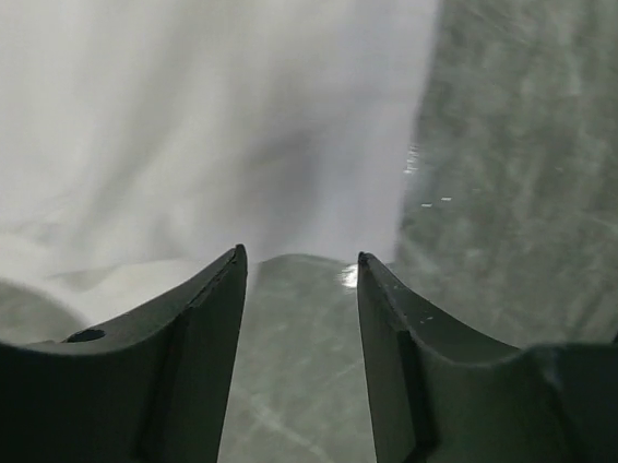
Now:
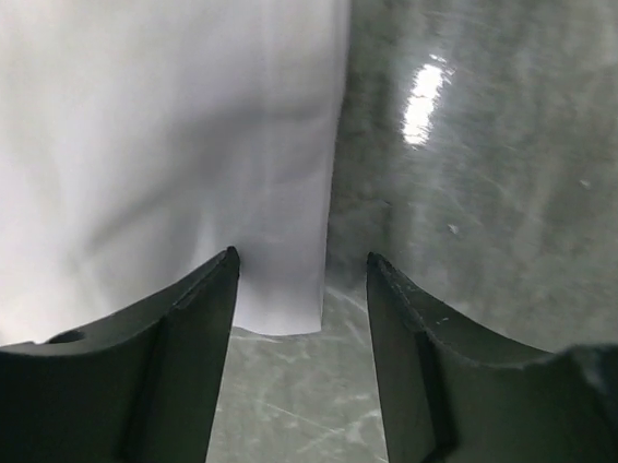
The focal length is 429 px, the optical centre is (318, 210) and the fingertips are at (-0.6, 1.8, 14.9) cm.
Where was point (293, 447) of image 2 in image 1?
[334, 370]
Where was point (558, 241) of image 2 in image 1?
[541, 208]
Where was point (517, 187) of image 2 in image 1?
[517, 166]
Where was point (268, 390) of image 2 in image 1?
[325, 313]
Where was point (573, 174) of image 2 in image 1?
[551, 161]
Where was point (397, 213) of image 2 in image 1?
[441, 175]
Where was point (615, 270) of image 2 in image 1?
[576, 234]
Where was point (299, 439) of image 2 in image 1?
[340, 363]
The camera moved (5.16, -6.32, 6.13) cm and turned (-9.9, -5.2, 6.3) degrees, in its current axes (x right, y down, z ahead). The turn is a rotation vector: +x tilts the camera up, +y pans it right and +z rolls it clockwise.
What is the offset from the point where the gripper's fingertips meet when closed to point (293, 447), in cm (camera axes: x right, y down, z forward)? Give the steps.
In image 1: (334, 370)
Lens distortion: small
With the camera's turn undone = (334, 370) rotated by (9.9, 5.2, -6.3) degrees = (384, 286)
Parallax in y = 286 - 447 = -161 px
Pixels from centre = 286 - 210 = 76 px
Depth = (focal length * move down - pixels from centre * move ahead) / parallax = (429 * (-6.32) - 76 * 6.13) / (-161) = (-2711.28 - 465.88) / (-161) = -3177.16 / (-161) = 19.7 cm
Right of the camera ~ -1.2 cm
Down from the camera ~ 11.0 cm
Offset = (right, down, depth) - fingertips = (-1.2, 11.0, 19.7) - (-0.6, 1.8, 14.9) = (-0.6, 9.2, 4.8) cm
Between the fingers? no
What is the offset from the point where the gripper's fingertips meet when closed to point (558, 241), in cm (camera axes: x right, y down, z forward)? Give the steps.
In image 1: (541, 208)
Lens distortion: small
With the camera's turn undone = (541, 208) rotated by (9.9, 5.2, -6.3) degrees = (593, 102)
Parallax in y = 102 - 241 = -139 px
Pixels from centre = 102 - 210 = -108 px
Depth = (focal length * move down - pixels from centre * move ahead) / parallax = (429 * (-6.32) - (-108) * 6.13) / (-139) = (-2711.28 - (-662.04)) / (-139) = -2049.24 / (-139) = 14.7 cm
Right of the camera = (x - centre x) * depth / focal length = (558 - 318) * 14.7 / 429 = 8.2 cm
Down from the camera = (y - centre y) * depth / focal length = (241 - 210) * 14.7 / 429 = 1.1 cm
Offset = (right, down, depth) - fingertips = (8.2, 1.1, 14.7) - (-0.6, 1.8, 14.9) = (8.8, -0.7, -0.2) cm
Between the fingers? no
